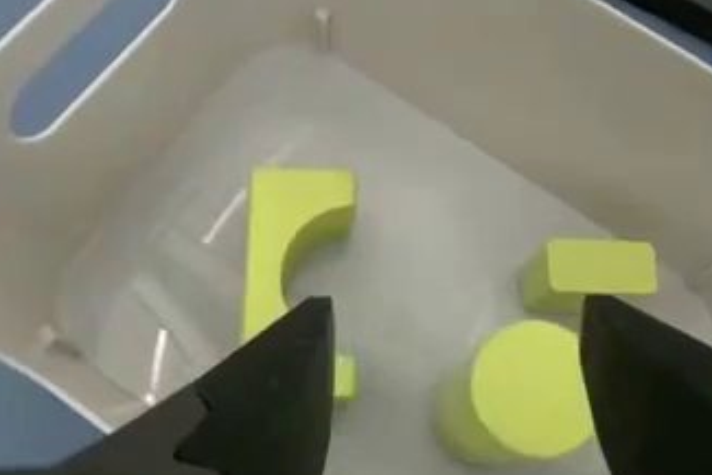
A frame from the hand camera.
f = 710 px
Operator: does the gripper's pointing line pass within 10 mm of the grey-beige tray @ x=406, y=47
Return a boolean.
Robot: False
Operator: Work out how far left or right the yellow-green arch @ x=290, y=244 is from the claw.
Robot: It's 35 mm left.
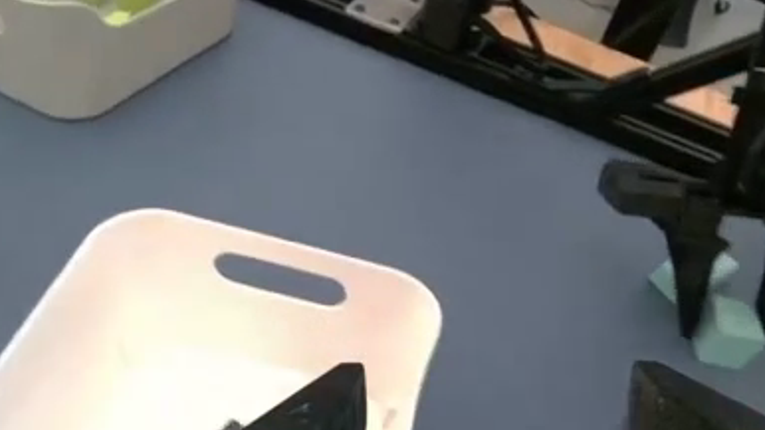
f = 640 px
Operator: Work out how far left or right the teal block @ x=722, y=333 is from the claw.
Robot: It's 158 mm right.
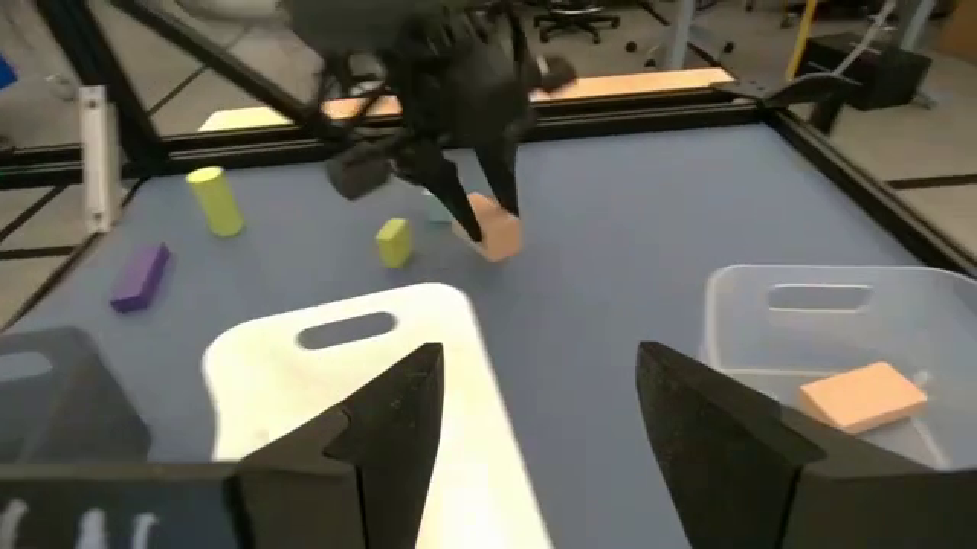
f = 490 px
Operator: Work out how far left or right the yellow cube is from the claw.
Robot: It's 90 mm left.
